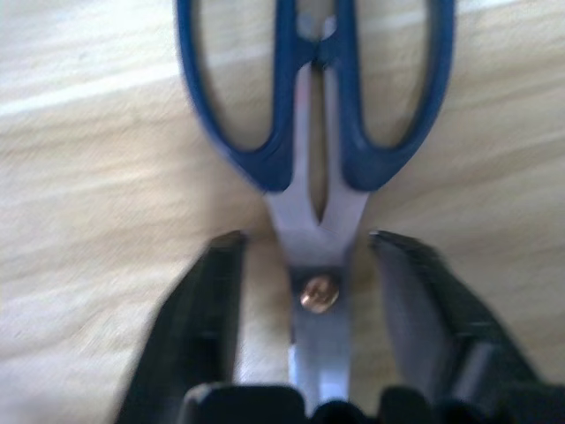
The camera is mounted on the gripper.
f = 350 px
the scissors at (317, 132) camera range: 10.9 cm
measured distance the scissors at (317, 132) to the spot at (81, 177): 7.8 cm
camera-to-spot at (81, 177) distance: 11.4 cm
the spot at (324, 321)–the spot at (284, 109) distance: 6.6 cm
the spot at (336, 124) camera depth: 10.7 cm
